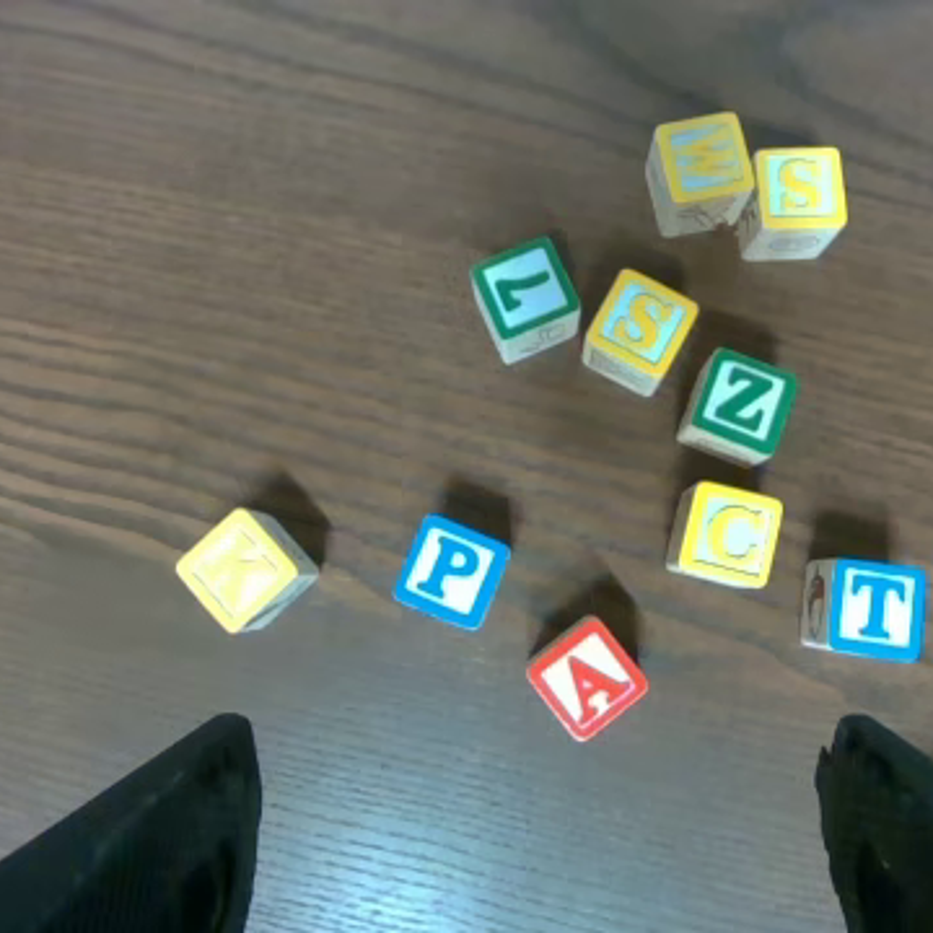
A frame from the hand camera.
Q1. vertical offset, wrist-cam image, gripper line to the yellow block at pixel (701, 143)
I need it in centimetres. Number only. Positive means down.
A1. -4.4

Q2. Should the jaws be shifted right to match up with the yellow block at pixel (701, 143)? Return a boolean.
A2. True

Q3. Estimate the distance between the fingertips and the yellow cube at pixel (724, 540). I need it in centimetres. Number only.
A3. 19.3

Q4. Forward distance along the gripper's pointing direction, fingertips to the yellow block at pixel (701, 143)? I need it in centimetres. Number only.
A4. 24.6

